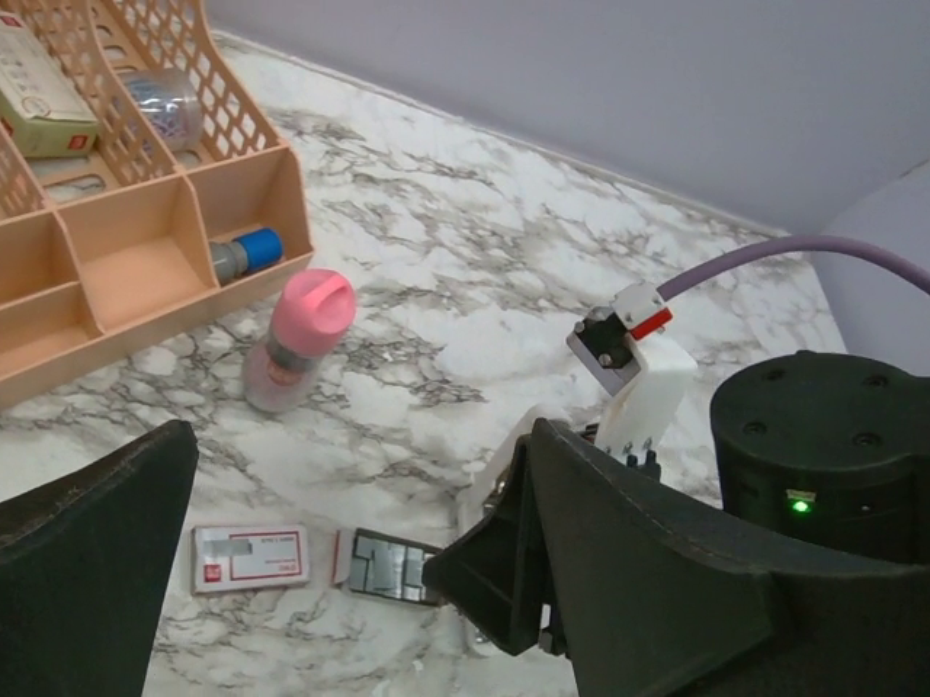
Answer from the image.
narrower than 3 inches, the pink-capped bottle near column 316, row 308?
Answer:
Yes.
